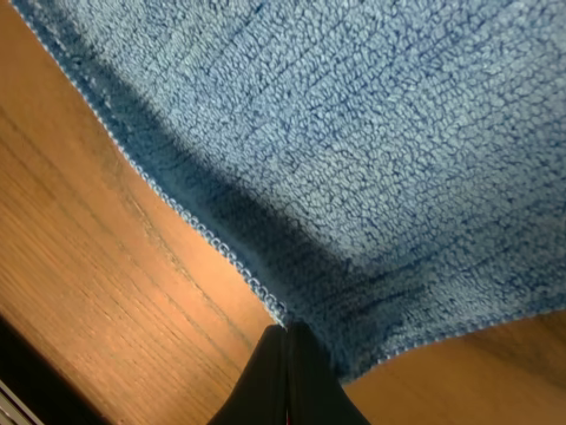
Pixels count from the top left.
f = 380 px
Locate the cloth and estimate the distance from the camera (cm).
(403, 154), 9.2 cm
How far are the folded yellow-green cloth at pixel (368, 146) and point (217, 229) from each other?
I don't see a folded yellow-green cloth.
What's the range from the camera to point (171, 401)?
18.0 cm
